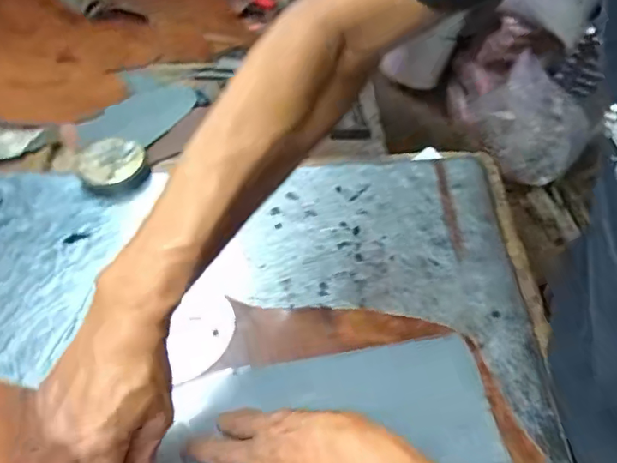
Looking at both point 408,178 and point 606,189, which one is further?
point 408,178

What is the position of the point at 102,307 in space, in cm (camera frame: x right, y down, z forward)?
(-12.8, 4.7, 31.8)

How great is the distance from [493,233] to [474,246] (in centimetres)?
3.0

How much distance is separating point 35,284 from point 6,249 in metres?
0.063

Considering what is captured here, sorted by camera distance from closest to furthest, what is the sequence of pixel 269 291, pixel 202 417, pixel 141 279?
pixel 141 279
pixel 202 417
pixel 269 291

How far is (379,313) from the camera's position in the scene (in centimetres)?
47.1

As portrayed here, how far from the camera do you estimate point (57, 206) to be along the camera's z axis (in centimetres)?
56.1

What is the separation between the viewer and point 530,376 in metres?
0.423

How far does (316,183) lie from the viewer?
57.5 centimetres

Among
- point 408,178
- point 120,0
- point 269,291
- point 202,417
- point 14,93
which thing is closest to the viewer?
point 202,417

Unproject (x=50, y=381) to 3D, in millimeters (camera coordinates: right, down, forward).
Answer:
(-161, 94, 319)

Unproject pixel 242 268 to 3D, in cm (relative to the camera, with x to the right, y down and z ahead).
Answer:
(-6.6, 3.7, 50.9)

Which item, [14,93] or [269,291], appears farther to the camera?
[14,93]

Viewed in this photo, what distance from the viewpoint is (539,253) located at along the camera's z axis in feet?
5.574

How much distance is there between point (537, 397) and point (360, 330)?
15.3 centimetres

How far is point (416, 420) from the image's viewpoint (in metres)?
0.409

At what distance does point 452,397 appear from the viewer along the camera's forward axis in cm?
41.9

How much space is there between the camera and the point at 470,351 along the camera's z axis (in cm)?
44.2

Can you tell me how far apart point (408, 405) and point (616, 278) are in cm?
18.5

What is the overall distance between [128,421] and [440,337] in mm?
270

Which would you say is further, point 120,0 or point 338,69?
point 120,0

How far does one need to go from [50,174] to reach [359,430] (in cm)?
48.4

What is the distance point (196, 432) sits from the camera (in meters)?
0.403
